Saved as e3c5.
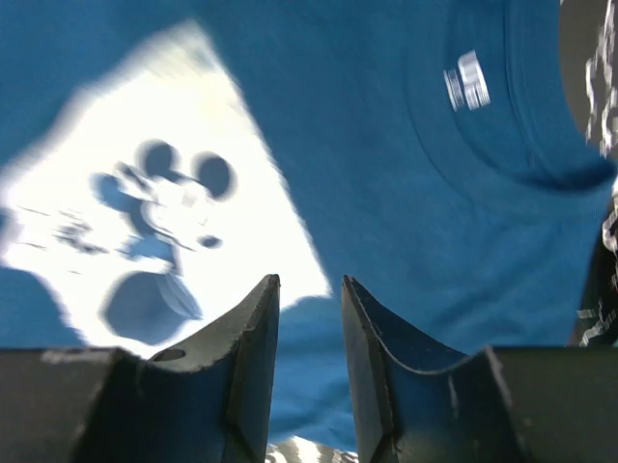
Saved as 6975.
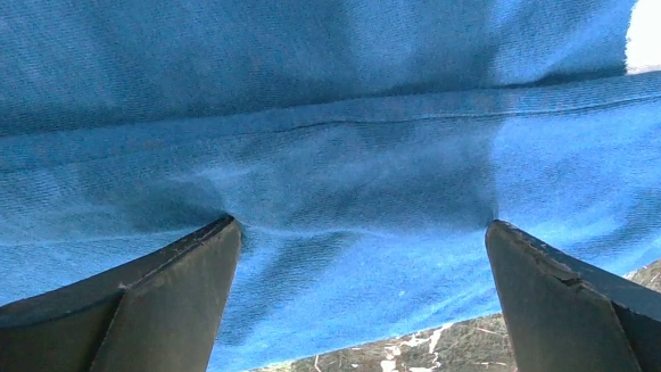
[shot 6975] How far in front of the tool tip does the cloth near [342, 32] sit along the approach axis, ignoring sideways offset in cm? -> 1.9 centimeters ahead.
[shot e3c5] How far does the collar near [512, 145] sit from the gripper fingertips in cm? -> 15.4 centimeters away.
